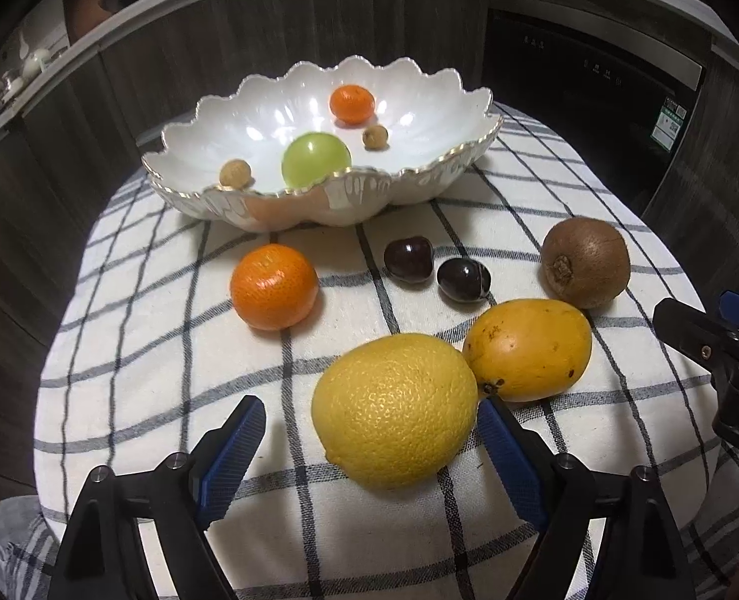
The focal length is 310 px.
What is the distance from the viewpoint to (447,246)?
0.194 m

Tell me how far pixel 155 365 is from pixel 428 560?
0.587 feet

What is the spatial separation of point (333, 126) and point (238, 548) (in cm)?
35.6

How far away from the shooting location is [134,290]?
18.4cm

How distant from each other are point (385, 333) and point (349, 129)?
23.3 centimetres

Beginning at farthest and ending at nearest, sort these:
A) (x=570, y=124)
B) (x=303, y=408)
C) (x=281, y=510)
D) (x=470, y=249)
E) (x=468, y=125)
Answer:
1. (x=570, y=124)
2. (x=468, y=125)
3. (x=470, y=249)
4. (x=303, y=408)
5. (x=281, y=510)

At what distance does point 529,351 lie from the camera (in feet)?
0.359

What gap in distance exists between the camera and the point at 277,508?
4.19 inches

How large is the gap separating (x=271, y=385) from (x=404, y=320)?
7.7cm

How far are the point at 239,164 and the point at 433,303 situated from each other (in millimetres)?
188

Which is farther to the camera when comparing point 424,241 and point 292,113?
point 292,113

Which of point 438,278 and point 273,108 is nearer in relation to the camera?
point 438,278

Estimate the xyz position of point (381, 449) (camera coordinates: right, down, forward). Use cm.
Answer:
(0.3, 4.3, 8.0)

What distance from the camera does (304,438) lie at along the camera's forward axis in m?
0.126

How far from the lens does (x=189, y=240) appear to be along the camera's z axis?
0.690ft

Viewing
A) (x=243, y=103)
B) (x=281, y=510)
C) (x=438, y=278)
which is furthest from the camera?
(x=243, y=103)

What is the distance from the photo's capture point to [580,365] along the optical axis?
0.363ft

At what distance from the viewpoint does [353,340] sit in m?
0.156

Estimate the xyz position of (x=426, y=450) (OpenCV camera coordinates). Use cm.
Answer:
(1.7, 4.4, 8.1)

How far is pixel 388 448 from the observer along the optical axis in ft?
0.260

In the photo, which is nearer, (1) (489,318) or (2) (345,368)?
(2) (345,368)

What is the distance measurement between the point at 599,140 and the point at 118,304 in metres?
0.741

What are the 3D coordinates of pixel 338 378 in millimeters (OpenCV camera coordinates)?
(-10, 25, 94)
